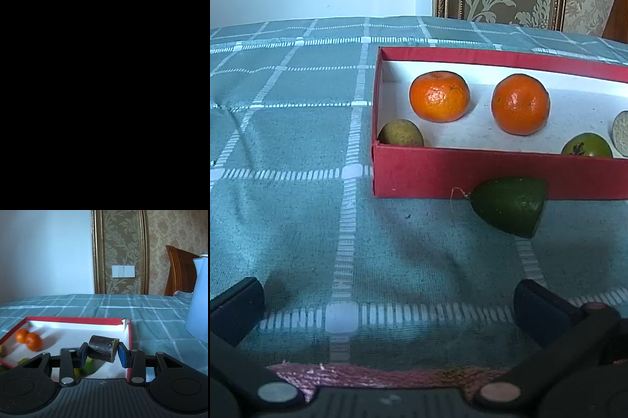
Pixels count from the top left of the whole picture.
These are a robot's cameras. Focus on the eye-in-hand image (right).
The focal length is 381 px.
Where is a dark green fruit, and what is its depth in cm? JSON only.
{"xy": [509, 205], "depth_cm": 17.3}
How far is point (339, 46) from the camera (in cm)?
45.9
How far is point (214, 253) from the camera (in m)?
0.172
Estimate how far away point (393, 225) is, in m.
0.192
